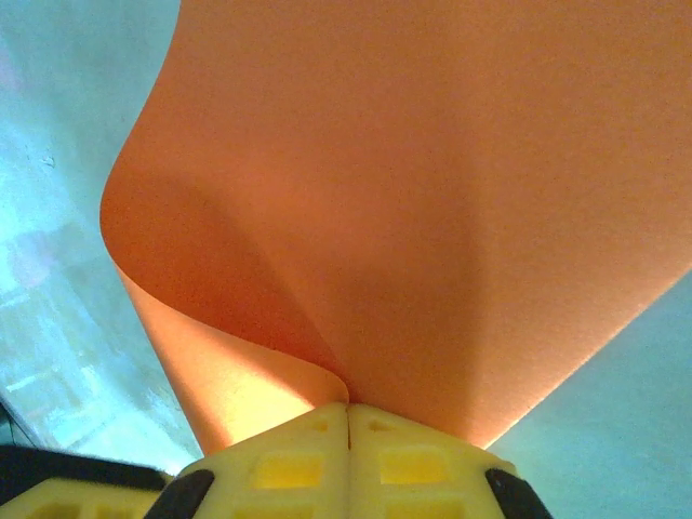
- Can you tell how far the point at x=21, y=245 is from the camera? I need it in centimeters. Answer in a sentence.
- I'd say 17.5 centimeters.
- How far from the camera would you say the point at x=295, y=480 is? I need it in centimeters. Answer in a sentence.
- It's about 7.2 centimeters away.
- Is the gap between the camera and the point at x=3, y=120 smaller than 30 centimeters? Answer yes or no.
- Yes
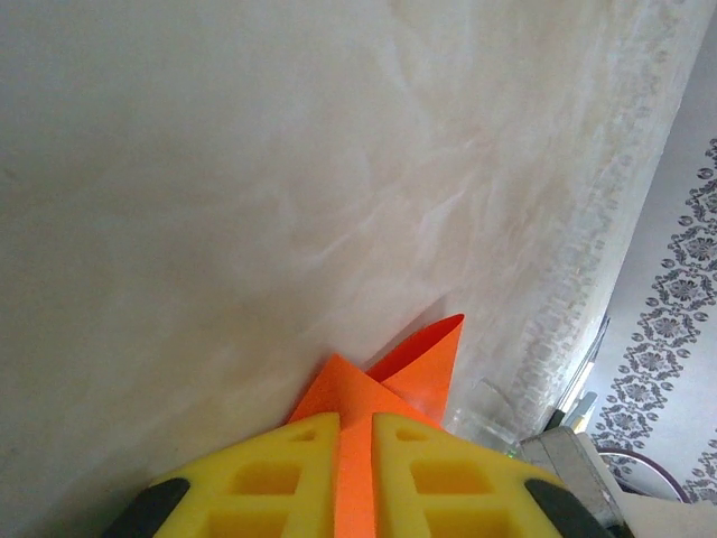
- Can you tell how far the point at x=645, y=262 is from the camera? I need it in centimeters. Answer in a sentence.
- I'd say 57.8 centimeters.
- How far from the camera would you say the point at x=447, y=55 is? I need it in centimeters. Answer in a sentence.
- It's about 8.7 centimeters away.
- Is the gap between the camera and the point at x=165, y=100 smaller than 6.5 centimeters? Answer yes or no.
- Yes
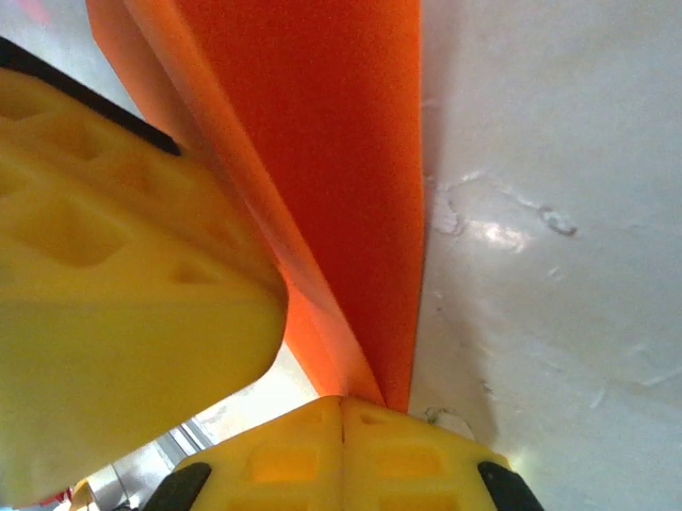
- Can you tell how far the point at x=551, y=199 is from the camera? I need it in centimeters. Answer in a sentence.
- I'd say 4.7 centimeters.
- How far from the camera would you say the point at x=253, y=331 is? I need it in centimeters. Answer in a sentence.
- It's about 6.0 centimeters away.
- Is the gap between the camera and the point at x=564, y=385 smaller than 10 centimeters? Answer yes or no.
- Yes
